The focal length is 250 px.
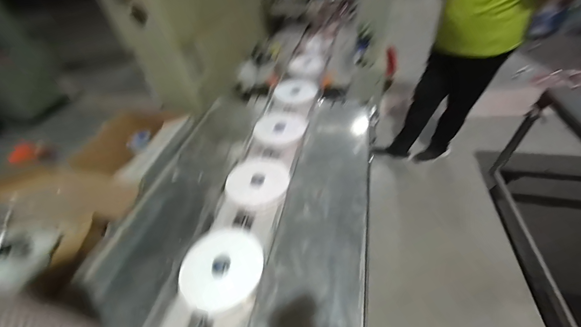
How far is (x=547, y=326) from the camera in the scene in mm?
1080

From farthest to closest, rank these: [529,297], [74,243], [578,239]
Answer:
[529,297]
[578,239]
[74,243]

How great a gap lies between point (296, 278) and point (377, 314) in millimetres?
1141

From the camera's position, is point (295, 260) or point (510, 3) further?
point (510, 3)

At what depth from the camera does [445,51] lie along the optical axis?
1.321m

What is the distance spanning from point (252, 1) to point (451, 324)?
199.7cm

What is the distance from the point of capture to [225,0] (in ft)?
4.592

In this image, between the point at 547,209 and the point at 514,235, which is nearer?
the point at 547,209

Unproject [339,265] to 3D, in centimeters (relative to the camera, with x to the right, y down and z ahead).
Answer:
(10.5, 21.9, 54.3)

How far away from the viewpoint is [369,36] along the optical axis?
1569 mm

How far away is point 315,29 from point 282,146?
993 mm

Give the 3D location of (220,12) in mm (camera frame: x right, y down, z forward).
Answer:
(-394, -850, 1421)

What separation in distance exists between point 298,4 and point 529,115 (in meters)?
1.392

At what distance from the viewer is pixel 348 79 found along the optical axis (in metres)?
1.503

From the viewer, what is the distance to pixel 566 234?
1.060 m

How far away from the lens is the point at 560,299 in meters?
1.061

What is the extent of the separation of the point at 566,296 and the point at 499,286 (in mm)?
220

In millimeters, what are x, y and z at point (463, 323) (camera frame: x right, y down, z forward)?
(839, 774, 1227)

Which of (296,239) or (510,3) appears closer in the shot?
(296,239)

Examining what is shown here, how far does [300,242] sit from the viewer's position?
58.8 cm

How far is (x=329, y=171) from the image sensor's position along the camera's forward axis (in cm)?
70.9

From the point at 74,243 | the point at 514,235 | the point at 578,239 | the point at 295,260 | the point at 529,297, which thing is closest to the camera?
the point at 295,260

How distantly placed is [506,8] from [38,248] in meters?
1.907
